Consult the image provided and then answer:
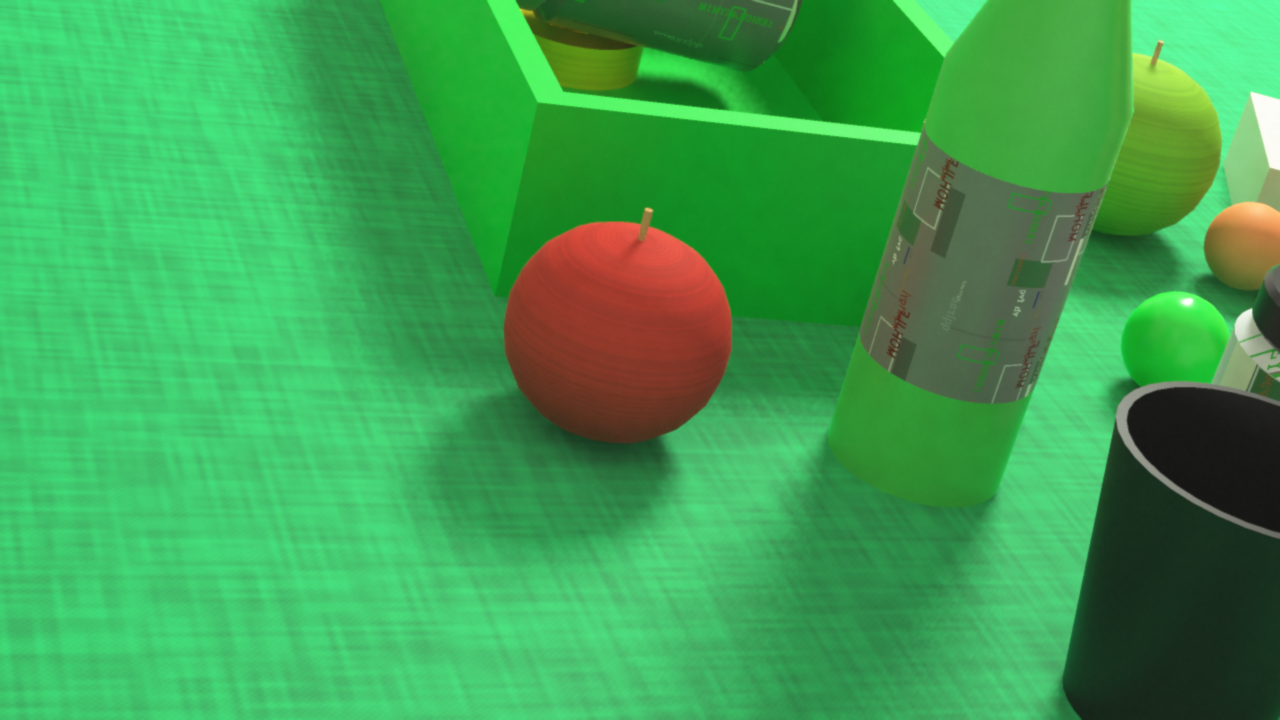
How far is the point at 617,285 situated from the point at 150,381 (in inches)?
5.76

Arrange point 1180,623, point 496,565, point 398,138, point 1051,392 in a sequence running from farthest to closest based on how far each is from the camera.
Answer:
1. point 398,138
2. point 1051,392
3. point 496,565
4. point 1180,623

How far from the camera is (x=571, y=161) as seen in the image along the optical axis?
2.490 feet

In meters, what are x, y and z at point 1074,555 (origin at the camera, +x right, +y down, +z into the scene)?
(0.140, 0.063, 0.713)

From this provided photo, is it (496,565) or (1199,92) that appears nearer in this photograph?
(496,565)

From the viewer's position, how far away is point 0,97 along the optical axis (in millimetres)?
829

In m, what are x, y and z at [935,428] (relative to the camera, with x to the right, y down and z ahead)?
(0.094, 0.022, 0.706)

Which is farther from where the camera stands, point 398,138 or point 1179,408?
point 398,138

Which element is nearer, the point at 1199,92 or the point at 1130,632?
the point at 1130,632

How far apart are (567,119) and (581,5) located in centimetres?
18.3

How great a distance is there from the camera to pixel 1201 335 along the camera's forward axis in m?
0.806

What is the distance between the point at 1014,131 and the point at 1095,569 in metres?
0.134

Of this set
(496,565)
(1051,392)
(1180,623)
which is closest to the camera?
(1180,623)

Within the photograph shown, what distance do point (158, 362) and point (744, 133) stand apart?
0.218 meters

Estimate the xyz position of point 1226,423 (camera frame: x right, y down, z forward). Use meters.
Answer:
(0.171, 0.018, 0.644)

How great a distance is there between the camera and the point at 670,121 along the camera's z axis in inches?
29.93

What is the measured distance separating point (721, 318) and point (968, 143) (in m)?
0.093

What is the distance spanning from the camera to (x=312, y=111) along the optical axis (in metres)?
0.882

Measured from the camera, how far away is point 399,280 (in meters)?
0.773

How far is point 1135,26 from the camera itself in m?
1.240

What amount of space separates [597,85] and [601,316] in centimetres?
31.3

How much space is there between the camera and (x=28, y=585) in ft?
1.894

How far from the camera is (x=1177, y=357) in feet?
2.644
